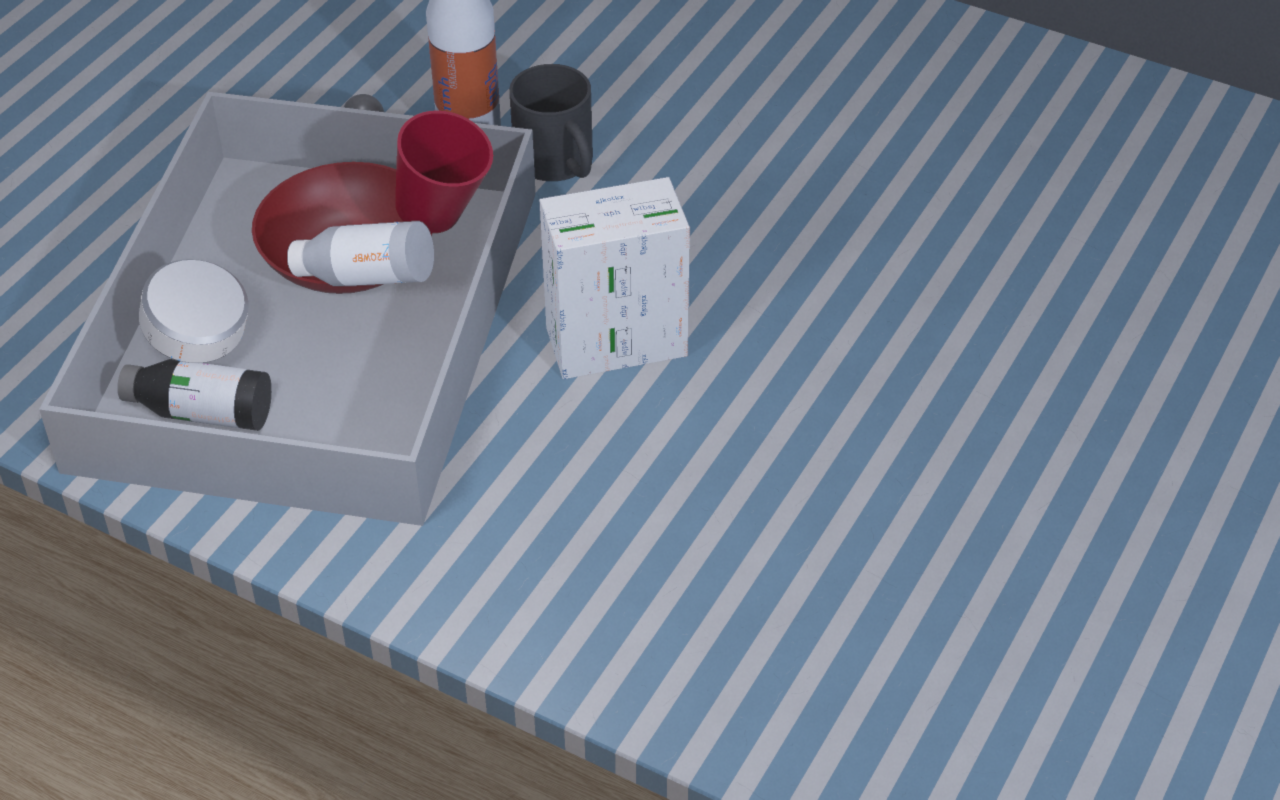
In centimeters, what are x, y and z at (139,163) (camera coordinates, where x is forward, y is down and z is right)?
(192.1, -21.9, -46.3)

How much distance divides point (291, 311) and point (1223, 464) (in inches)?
30.93

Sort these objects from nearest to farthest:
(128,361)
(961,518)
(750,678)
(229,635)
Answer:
(750,678) → (961,518) → (128,361) → (229,635)

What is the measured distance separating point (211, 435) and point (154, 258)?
0.263 metres

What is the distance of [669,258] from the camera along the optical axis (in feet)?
5.439

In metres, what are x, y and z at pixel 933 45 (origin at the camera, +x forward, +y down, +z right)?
(2.038, -0.348, 0.288)

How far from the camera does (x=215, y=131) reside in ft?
6.204

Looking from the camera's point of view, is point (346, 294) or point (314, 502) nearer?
point (314, 502)

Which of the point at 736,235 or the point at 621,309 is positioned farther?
the point at 736,235

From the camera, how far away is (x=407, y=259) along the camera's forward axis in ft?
5.509

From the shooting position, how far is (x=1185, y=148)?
1929 millimetres

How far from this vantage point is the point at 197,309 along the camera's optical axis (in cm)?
166.8

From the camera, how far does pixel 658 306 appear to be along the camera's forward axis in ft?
5.556

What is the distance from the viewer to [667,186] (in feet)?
5.486

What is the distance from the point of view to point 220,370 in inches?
65.59

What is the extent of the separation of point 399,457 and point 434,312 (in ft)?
0.795

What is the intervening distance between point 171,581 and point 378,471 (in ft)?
3.523
